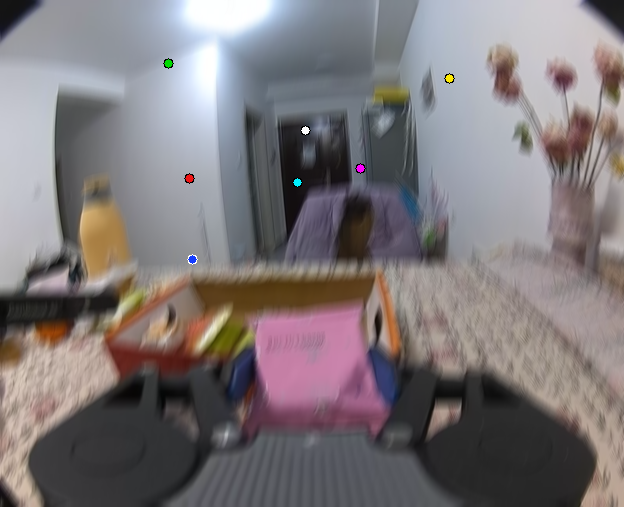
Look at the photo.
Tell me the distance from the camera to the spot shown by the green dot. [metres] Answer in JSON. {"value_m": 2.27}
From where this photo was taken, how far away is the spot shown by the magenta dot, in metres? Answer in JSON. {"value_m": 4.50}
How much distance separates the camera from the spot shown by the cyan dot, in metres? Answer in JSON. {"value_m": 4.70}
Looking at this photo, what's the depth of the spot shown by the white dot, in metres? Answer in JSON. {"value_m": 4.39}
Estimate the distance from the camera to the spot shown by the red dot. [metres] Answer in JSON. {"value_m": 2.70}
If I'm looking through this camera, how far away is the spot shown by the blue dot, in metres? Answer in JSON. {"value_m": 2.98}
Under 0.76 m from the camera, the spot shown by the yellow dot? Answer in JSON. {"value": false}
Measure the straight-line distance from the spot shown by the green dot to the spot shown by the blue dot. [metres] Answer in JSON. {"value_m": 2.35}
